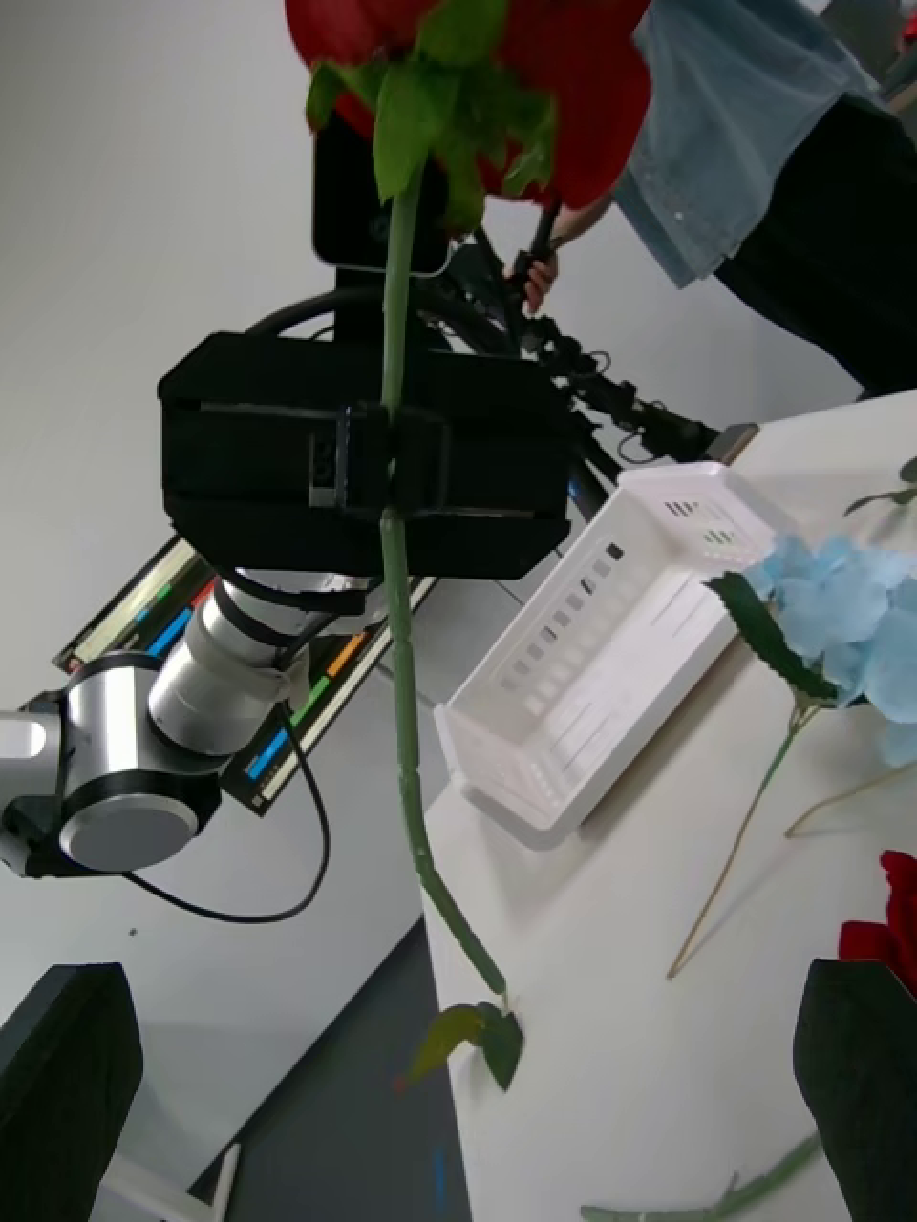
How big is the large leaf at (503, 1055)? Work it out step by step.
Actual size ~ 5.8 cm
Opposite edges: (499, 1011), (507, 1089)
Size in pixels = sqrt((507 - 499)**2 + (1089 - 1011)**2) = 78 px
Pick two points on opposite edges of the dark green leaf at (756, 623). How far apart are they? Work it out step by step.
Actual size ~ 8.1 cm
Opposite edges: (719, 578), (820, 700)
Size in pixels = sqrt((820 - 719)**2 + (700 - 578)**2) = 158 px
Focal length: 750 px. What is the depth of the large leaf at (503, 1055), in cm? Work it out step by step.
Depth = focal length * actual size / size in pixels = 750 * 5.8 / 78 = 55.8 cm
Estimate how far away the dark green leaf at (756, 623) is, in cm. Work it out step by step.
Depth = focal length * actual size / size in pixels = 750 * 8.1 / 158 = 38.4 cm
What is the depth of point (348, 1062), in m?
2.483
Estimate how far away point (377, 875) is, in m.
2.646
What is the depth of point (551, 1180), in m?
0.443
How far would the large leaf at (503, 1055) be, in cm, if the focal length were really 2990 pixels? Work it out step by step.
Depth = focal length * actual size / size in pixels = 2990 * 5.8 / 78 = 222.3 cm
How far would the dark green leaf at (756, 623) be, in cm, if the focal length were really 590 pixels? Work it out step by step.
Depth = focal length * actual size / size in pixels = 590 * 8.1 / 158 = 30.2 cm
